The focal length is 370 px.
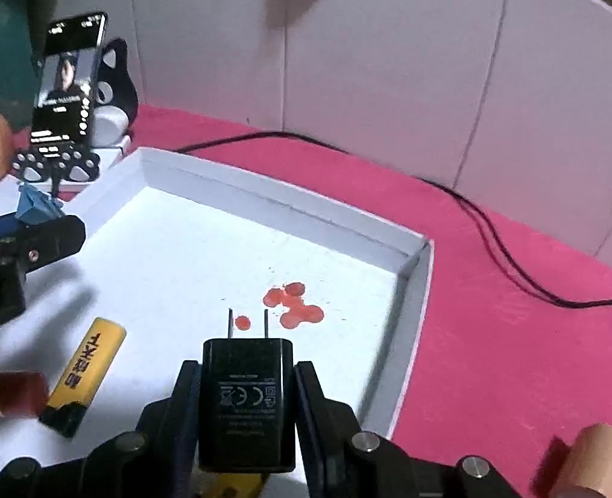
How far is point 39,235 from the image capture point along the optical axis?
0.122 metres

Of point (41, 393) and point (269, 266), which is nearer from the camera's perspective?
point (41, 393)

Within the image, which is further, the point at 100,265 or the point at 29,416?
the point at 100,265

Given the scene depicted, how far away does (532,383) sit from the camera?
0.222m

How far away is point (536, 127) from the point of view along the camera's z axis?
0.953 feet

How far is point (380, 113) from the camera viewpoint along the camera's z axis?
0.350 metres

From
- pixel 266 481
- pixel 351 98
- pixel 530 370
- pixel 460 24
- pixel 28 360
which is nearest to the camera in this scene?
pixel 266 481

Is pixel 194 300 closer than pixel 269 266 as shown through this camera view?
Yes

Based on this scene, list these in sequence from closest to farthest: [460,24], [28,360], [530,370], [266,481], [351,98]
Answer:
[266,481]
[28,360]
[530,370]
[460,24]
[351,98]

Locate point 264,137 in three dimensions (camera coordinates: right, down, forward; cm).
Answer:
(-4.3, -12.3, 39.8)

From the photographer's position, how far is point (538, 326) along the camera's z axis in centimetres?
25.8

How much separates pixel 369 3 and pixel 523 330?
0.301m

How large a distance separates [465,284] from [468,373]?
80 millimetres

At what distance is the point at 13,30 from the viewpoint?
0.317 m

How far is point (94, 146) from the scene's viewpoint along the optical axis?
335mm

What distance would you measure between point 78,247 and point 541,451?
303 millimetres

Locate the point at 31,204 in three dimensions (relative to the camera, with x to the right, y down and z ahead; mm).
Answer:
(-136, -25, 149)

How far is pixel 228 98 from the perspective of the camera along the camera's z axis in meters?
0.396

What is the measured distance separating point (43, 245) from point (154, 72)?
362mm

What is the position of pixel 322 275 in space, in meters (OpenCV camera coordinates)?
(0.012, 0.019, 0.267)

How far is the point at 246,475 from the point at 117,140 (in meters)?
0.342

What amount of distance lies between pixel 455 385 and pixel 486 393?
25 millimetres

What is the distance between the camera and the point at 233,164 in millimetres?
357
